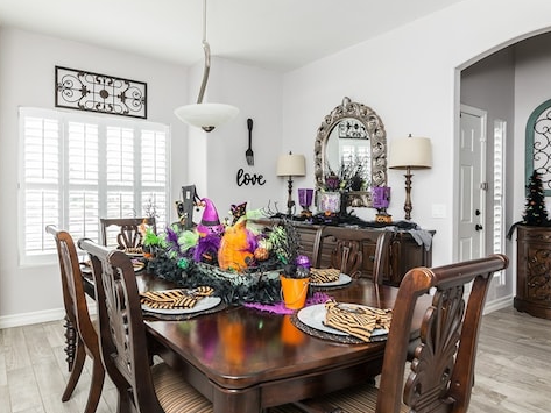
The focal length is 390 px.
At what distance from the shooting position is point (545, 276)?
162 inches

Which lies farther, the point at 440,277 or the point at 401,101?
the point at 401,101

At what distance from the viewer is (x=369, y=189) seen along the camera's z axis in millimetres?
4060

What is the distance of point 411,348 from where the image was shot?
4.61 feet

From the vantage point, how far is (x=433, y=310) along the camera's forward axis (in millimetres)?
1043

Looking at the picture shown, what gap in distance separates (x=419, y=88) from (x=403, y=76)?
231mm

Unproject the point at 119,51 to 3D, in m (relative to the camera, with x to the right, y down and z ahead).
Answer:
(-1.71, -1.69, 4.19)

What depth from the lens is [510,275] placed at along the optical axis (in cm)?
468

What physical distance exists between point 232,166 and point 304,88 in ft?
4.26

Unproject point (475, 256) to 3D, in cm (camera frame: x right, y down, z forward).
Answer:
(206, 52, 426)

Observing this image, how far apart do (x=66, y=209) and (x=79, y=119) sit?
95cm

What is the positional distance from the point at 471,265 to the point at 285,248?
775 mm

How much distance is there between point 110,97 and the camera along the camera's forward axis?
4.13 meters

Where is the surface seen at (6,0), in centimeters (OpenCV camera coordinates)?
(-219, -168, 305)

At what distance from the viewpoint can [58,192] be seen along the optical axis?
383 centimetres

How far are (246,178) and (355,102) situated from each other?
1511 millimetres

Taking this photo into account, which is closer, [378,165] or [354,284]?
[354,284]

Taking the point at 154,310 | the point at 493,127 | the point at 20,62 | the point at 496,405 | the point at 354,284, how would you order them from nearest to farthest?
the point at 154,310 → the point at 354,284 → the point at 496,405 → the point at 20,62 → the point at 493,127

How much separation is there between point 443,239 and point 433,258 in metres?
0.20

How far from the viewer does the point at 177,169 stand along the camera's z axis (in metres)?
4.66

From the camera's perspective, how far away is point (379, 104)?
3.98 metres

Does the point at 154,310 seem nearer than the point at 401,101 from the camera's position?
Yes

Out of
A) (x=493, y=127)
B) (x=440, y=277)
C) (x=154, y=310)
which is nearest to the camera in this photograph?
(x=440, y=277)
